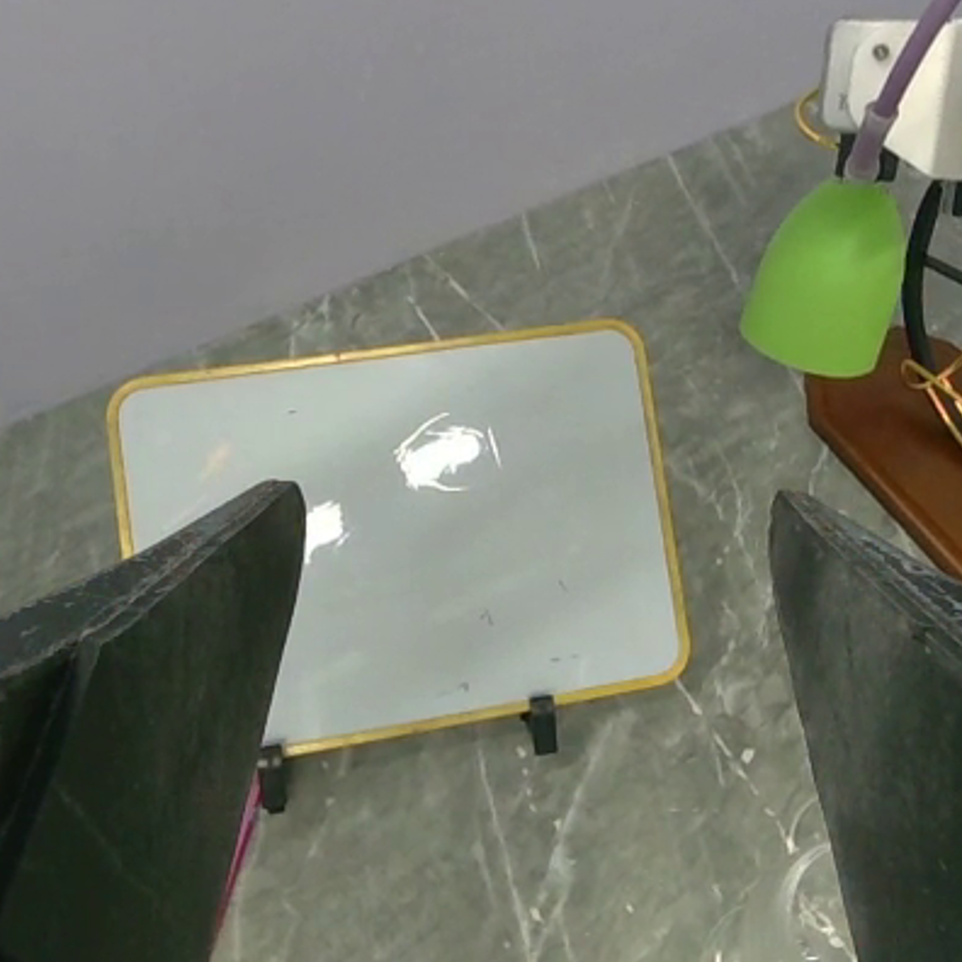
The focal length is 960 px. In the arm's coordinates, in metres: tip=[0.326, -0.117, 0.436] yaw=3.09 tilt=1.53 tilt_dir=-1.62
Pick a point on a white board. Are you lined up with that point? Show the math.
White board: at (489, 559)
Where the gripper would land if lowered straight down: (553, 935)
Error right in the picture ≈ -0.037 m
Error up in the picture ≈ 0.174 m
Picture right, in the arm's axes = (cos(yaw), sin(yaw)) = (cos(3.09), sin(3.09)) = (-0.999, 0.052)
Picture up, in the arm's axes = (-sin(yaw), cos(yaw)) = (-0.052, -0.999)
Move = error right · picture right + error up · picture up = -0.037 · (-0.999, 0.052) + 0.174 · (-0.052, -0.999) = (0.028, -0.176) m
Target = tip + move = (0.326, -0.117) + (0.028, -0.176) = (0.354, -0.293) m
Distance to move = √(0.028² + (-0.176)²) = 0.178 m
Lined up (within 0.02 m)? 0.178 ≥ 0.02, so no
